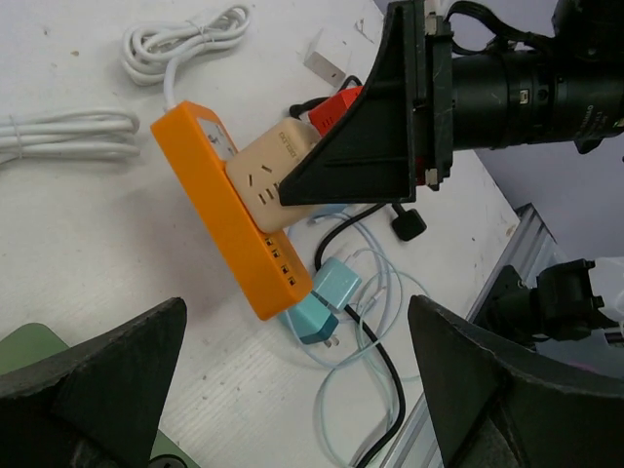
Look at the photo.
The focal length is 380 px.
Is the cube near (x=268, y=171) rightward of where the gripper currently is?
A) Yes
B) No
B
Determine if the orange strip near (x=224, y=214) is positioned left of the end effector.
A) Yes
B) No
A
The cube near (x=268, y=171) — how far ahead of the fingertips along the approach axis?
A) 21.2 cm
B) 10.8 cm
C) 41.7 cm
B
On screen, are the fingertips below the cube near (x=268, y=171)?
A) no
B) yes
B
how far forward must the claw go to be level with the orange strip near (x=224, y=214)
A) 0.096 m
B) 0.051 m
A
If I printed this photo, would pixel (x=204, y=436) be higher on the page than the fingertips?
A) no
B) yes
A
